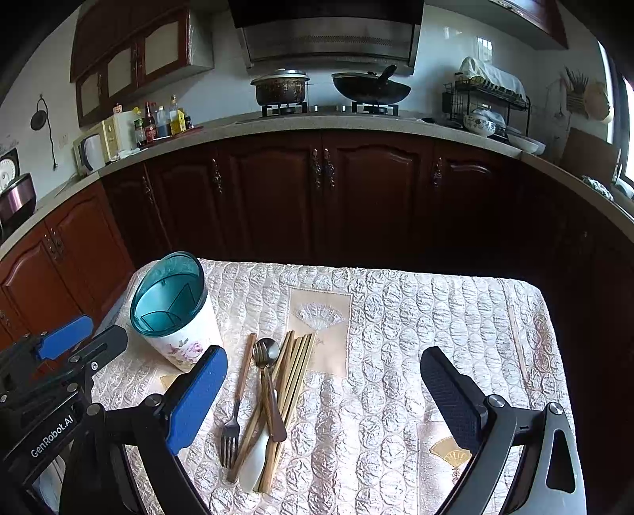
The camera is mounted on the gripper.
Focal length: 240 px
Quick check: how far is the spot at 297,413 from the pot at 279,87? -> 42.1 inches
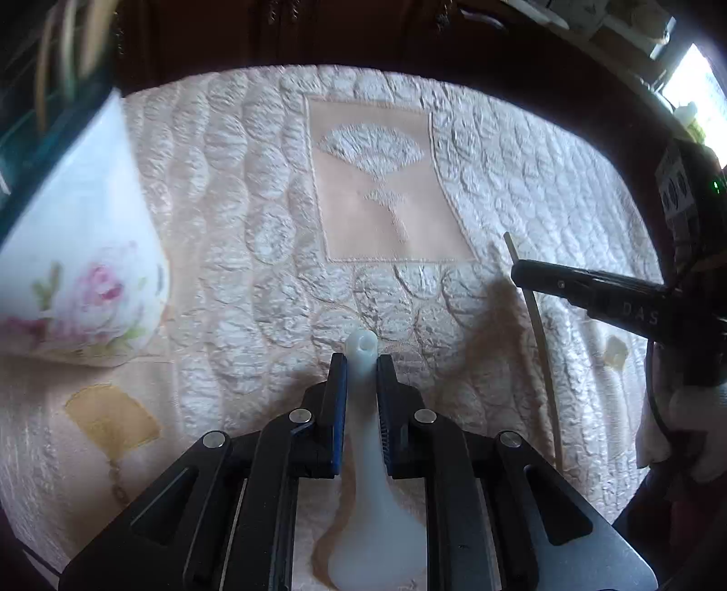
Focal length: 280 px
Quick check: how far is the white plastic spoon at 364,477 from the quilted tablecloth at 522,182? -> 10.8 inches
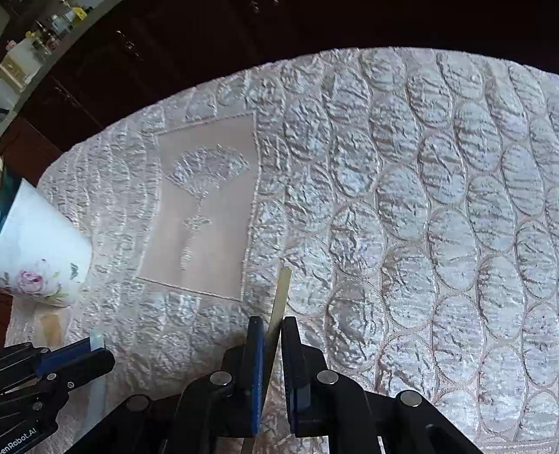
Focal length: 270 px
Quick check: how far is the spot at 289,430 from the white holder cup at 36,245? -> 9.7 inches
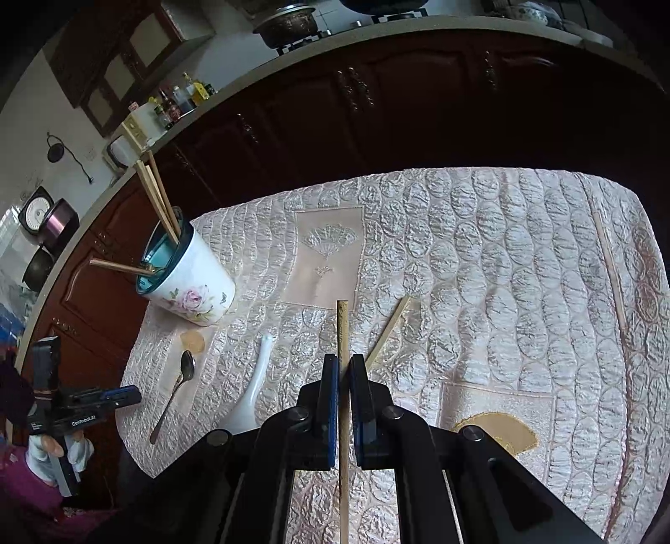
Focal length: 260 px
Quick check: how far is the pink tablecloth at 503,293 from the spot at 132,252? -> 58.7 inches
